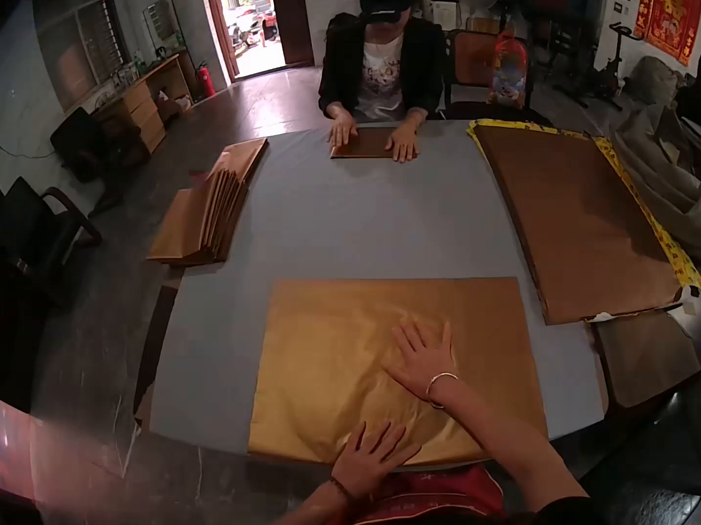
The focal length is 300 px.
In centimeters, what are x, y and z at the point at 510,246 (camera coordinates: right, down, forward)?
(34.4, -3.9, 58.4)

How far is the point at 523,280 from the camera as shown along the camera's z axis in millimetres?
541

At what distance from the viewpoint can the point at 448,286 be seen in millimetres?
564

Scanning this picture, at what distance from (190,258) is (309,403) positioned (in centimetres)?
42.0

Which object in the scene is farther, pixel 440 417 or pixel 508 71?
pixel 508 71

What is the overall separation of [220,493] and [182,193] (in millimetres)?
1047

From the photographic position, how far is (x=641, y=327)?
41.9 centimetres

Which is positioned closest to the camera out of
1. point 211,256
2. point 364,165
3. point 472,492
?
point 472,492

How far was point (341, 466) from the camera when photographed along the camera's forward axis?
15.48 inches

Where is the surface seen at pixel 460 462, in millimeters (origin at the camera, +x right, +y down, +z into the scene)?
(168, 324, 380)

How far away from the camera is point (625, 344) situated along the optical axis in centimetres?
41.3

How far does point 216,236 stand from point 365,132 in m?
0.53

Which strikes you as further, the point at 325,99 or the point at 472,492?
the point at 325,99

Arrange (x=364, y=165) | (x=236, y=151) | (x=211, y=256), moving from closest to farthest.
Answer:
(x=211, y=256)
(x=364, y=165)
(x=236, y=151)

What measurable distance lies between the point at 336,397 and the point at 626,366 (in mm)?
595

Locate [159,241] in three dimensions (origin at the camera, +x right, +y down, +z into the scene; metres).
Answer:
(-0.529, -0.062, 0.701)

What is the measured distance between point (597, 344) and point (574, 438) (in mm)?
561

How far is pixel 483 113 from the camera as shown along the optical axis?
1130 millimetres

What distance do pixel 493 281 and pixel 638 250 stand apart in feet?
1.55

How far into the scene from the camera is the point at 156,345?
22.22 inches

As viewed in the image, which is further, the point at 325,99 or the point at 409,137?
the point at 325,99

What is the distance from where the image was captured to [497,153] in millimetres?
768

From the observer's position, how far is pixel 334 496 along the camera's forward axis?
34.9cm
